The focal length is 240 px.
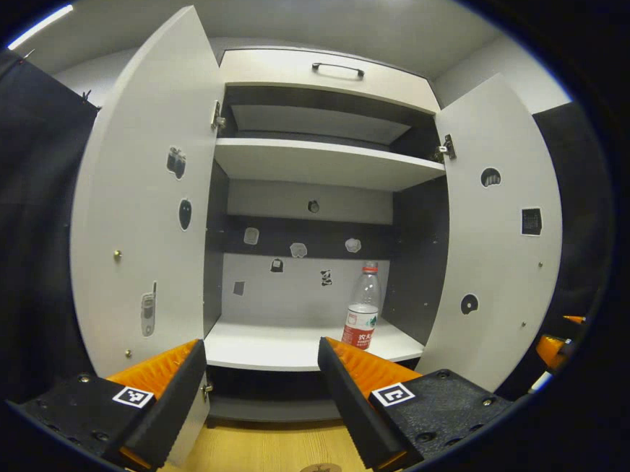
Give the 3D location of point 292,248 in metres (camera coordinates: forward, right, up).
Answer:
(0.627, -0.061, -0.039)

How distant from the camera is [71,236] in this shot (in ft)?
0.25

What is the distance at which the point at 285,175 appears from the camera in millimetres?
575

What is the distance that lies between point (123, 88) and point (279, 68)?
0.42 m

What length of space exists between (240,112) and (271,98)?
0.359ft

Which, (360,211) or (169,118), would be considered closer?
(169,118)

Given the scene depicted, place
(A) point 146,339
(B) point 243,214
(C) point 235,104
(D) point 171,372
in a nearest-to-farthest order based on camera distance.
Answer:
1. (D) point 171,372
2. (A) point 146,339
3. (C) point 235,104
4. (B) point 243,214

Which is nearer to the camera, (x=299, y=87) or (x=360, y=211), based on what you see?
(x=299, y=87)

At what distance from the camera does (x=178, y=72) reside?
156 mm

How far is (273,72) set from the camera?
369 millimetres

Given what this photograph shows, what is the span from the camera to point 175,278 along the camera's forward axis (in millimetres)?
222

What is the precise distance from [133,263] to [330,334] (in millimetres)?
511

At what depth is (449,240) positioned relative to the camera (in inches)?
16.87

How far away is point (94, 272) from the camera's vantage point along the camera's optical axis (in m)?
0.09

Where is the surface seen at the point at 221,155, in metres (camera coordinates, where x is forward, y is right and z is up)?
(0.415, -0.184, 0.188)

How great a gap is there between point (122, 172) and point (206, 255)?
0.31 metres

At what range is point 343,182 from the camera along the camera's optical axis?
0.62m

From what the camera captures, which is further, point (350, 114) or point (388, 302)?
point (388, 302)

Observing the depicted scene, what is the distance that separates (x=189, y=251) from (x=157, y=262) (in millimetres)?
90

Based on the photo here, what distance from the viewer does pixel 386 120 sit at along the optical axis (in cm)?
50.8

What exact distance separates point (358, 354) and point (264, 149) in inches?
15.89

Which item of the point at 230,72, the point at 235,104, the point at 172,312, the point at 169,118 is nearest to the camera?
the point at 169,118

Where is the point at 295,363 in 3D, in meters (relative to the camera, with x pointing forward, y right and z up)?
(0.375, -0.023, -0.272)
